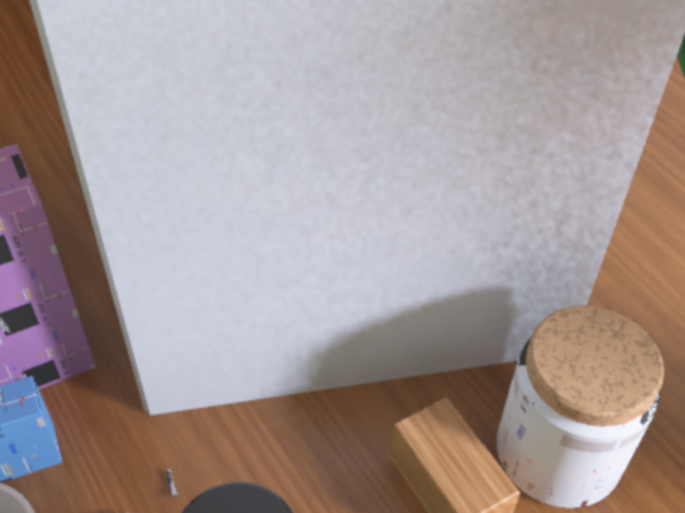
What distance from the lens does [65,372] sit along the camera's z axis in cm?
63.2

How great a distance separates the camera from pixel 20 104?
81.8cm

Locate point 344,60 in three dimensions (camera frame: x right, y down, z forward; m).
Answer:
(0.001, -0.089, 0.425)

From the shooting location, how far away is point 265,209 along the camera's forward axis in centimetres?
49.0

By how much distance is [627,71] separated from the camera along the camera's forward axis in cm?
46.3

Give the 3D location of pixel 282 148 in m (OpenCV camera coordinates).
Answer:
(-0.030, -0.053, 0.459)

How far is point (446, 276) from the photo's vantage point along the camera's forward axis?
1.852 ft

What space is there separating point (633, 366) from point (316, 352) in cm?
19.4

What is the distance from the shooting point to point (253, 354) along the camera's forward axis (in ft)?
1.94

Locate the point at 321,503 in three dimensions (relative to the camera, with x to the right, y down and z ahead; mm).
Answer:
(-13, 154, 584)

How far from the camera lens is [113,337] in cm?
66.1

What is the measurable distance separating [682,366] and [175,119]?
408 mm

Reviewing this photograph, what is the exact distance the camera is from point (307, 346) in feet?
1.95

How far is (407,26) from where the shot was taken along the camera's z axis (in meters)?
0.42

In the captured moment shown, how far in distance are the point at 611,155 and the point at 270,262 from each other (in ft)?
0.64
